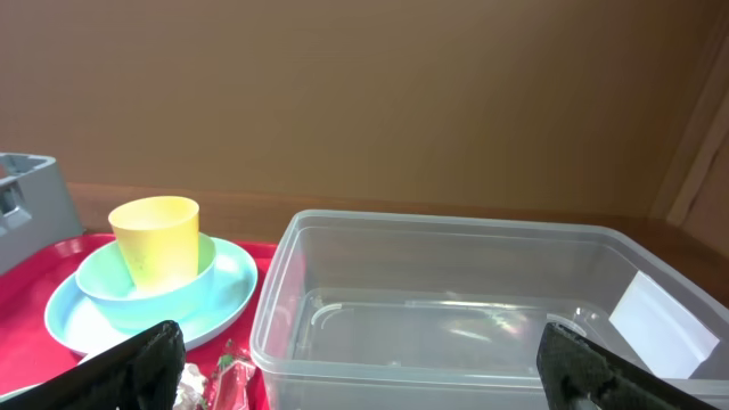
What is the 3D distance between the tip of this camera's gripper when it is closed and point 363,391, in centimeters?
12.1

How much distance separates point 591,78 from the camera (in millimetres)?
541

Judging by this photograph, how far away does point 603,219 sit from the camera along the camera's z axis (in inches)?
24.36

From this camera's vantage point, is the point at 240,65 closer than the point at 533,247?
No

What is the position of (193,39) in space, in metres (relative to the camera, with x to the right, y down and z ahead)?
(-0.242, -0.237, 0.529)

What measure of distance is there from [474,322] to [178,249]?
0.286 m

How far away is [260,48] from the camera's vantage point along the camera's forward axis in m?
0.533

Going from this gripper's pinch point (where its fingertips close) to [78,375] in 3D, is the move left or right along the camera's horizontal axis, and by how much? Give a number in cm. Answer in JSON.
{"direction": "left", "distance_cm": 4.9}

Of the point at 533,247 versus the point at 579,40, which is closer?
the point at 533,247

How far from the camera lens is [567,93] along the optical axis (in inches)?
21.70

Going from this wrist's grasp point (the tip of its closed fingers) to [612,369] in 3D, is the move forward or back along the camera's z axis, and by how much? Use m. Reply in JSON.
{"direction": "back", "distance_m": 0.026}

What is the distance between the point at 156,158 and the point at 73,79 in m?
0.160

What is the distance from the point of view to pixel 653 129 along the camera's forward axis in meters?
0.571

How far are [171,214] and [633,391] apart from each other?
36.9cm

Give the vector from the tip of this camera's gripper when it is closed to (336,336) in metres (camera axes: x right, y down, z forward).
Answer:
(-0.022, 0.086, 0.242)

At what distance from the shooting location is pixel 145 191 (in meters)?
0.601

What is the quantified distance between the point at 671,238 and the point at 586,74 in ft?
0.948

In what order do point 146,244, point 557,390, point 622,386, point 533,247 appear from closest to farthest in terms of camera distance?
point 622,386 → point 557,390 → point 146,244 → point 533,247

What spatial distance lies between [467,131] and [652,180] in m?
0.326

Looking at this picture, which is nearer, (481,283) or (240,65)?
(481,283)

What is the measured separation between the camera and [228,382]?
0.906 ft

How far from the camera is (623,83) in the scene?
0.543m

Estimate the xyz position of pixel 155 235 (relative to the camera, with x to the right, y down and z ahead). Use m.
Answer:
(-0.178, 0.027, 0.318)

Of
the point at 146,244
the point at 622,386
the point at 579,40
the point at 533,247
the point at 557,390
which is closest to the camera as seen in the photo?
the point at 622,386

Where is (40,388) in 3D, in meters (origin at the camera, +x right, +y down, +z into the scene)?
(-0.053, 0.031, 0.060)

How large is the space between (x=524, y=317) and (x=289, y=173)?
0.409m

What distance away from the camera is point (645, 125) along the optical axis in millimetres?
569
